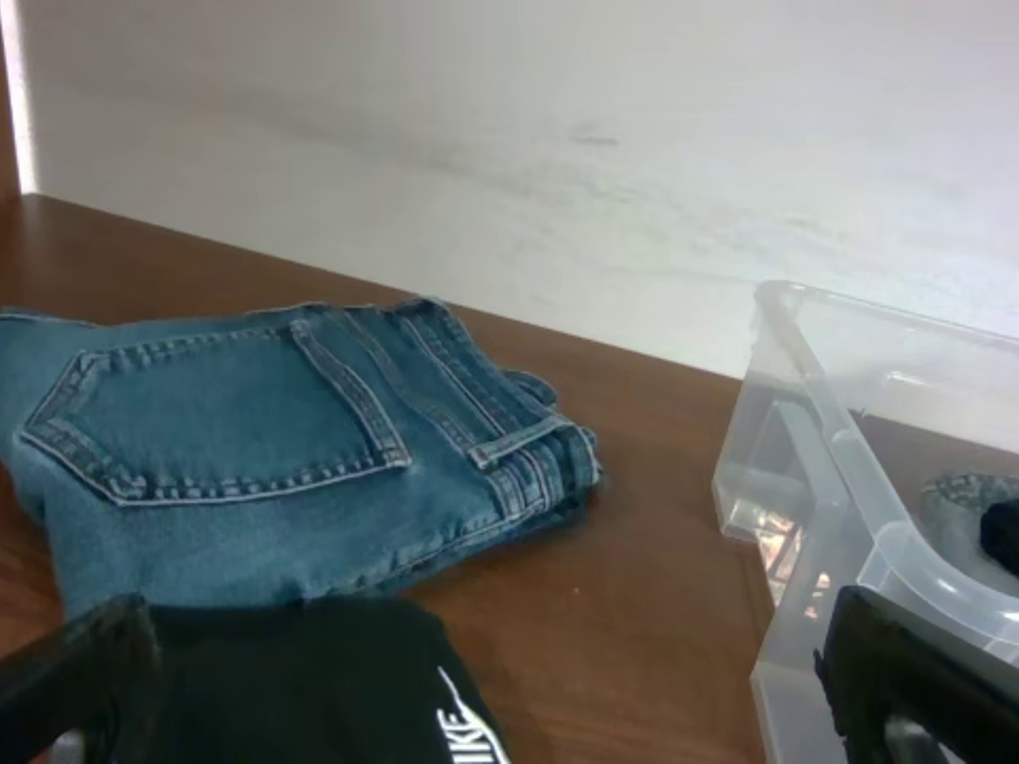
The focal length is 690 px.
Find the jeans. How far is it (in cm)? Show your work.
Location: (268, 457)
Edge pixels: (2, 462), (594, 449)
Size in the image = sqrt((594 - 2)^2 + (462 - 449)^2) = 592 px
Actual size: about 26.6 cm
Depth = focal length * actual size / size in the image = 690 * 26.6 / 592 = 31.0 cm
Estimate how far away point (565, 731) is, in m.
0.28
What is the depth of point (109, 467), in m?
0.27
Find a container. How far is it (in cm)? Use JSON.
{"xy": [894, 400], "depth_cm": 43.9}
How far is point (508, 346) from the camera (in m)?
0.59
